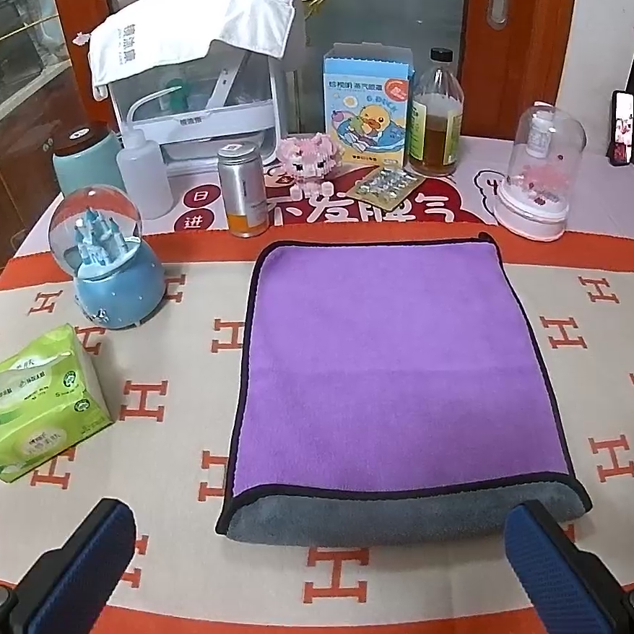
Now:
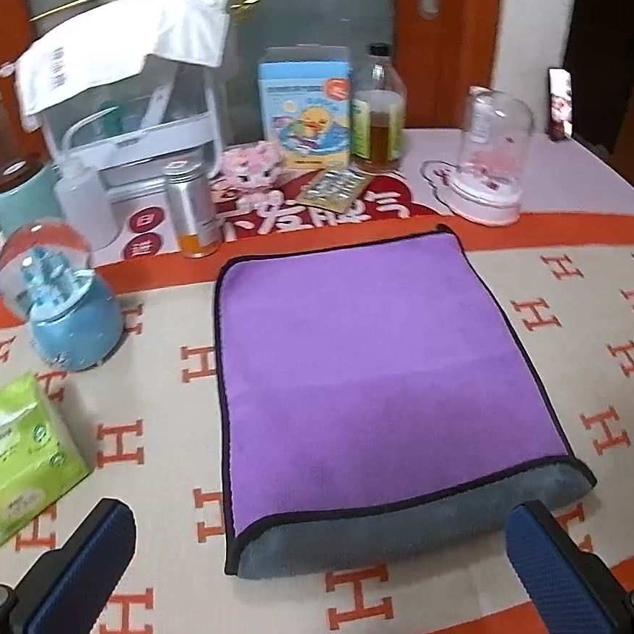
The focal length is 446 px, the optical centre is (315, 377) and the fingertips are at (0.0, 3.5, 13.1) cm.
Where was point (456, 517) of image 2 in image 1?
[443, 516]
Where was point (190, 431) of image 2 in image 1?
[209, 397]
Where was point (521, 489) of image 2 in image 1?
[514, 499]
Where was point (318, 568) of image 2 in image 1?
[303, 542]
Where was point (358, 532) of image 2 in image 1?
[348, 514]
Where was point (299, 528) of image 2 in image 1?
[293, 501]
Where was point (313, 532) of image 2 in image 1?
[305, 507]
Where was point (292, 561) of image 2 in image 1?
[280, 530]
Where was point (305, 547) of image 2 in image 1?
[295, 520]
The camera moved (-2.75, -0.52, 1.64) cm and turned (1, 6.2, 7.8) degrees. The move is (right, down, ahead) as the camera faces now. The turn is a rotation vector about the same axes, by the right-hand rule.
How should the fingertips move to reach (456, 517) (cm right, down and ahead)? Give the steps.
Match in image 1: (443, 516)
Lens distortion: large, but it has little effect on this depth
With the camera's turn undone = (443, 516) rotated by (-1, -6.2, -7.8) degrees = (410, 506)
Parallax in x = 410 − 456 = -46 px
Pixels from centre = 410 − 315 = 95 px
Depth = (focal length × move right − pixels from centre × move ahead) / parallax = (446 × (-2.75) − 95 × 1.64) / (-46) = (-1226.5 − 155.8) / (-46) = -1382.3 / (-46) = 30.1 cm
Right of the camera ≈ 10.3 cm
Down from the camera ≈ 10.2 cm
Offset = (right, down, depth) − fingertips = (10.3, 10.2, 30.1) − (0.0, 3.5, 13.1) = (10.3, 6.7, 17.0) cm
Between the fingers? no
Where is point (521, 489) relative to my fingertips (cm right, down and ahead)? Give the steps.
Match in image 1: (514, 499)
Lens distortion: large, but it has little effect on this depth
With the camera's turn undone = (514, 499) rotated by (-1, -6.2, -7.8) degrees = (474, 478)
Parallax in x = 474 − 521 = -47 px
Pixels from centre = 474 − 315 = 159 px
Depth = (focal length × move right − pixels from centre × move ahead) / parallax = (446 × (-2.75) − 159 × 1.64) / (-47) = (-1226.5 − 260.76) / (-47) = -1487.26 / (-47) = 31.6 cm
Right of the camera ≈ 16.2 cm
Down from the camera ≈ 8.8 cm
Offset = (right, down, depth) − fingertips = (16.2, 8.8, 31.6) − (0.0, 3.5, 13.1) = (16.2, 5.3, 18.5) cm
Between the fingers? no
